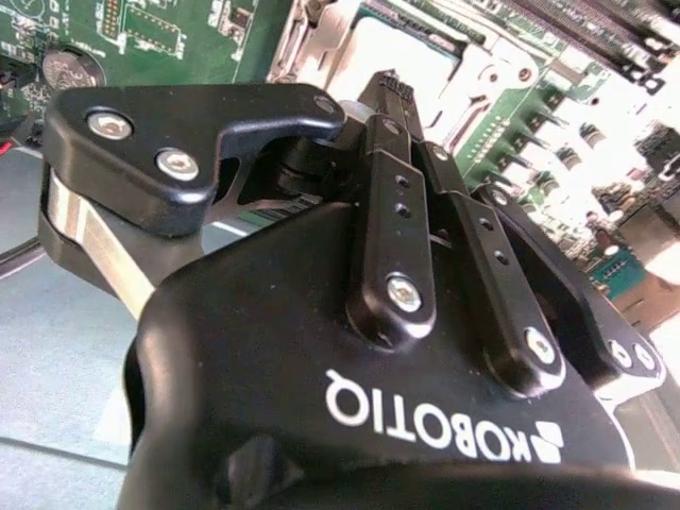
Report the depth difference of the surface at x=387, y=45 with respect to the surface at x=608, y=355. 6.7 centimetres
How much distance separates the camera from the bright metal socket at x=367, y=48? 15.0 centimetres
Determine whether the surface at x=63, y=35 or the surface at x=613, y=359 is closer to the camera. the surface at x=613, y=359
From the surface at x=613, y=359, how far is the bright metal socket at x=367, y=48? 12.4 centimetres
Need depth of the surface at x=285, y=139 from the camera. 10.1 centimetres
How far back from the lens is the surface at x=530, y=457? 5.9 centimetres
